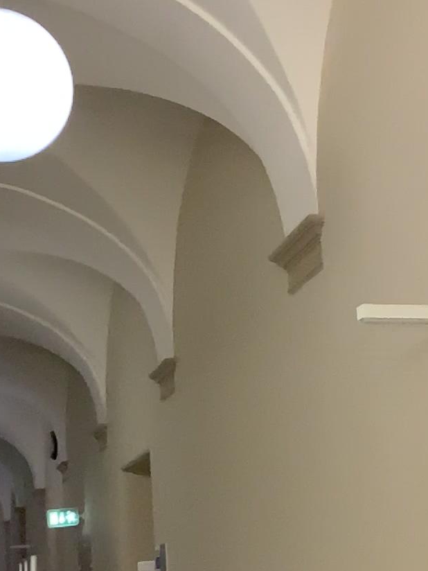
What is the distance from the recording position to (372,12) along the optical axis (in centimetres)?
498

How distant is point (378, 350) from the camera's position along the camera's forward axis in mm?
4860

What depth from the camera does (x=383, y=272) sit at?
4.79 meters

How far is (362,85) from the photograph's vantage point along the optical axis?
504 cm

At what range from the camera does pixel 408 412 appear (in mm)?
4527

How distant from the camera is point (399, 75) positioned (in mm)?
4689
